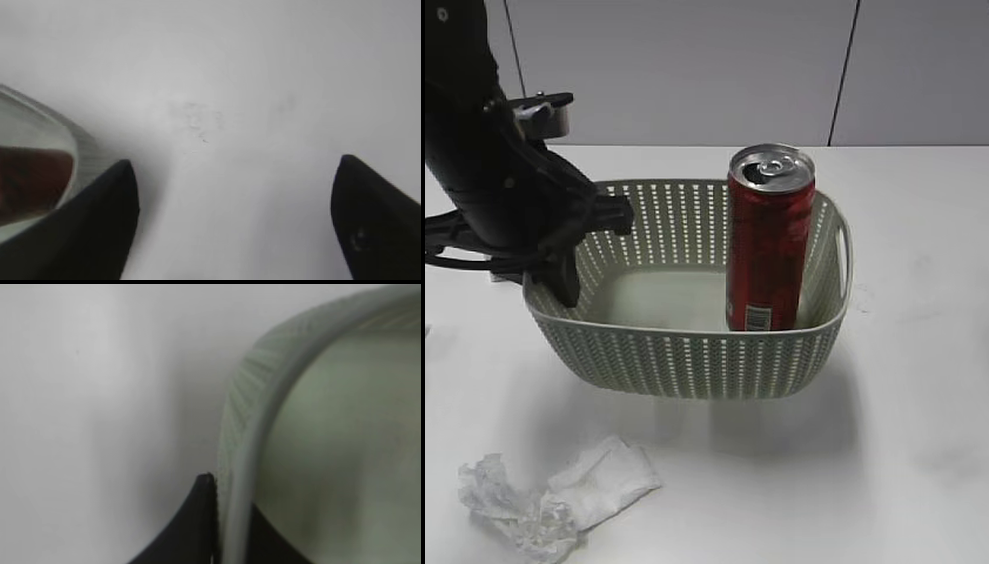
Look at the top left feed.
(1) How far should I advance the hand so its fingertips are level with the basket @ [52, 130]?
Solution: 27.5 cm
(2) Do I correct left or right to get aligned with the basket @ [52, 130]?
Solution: Left
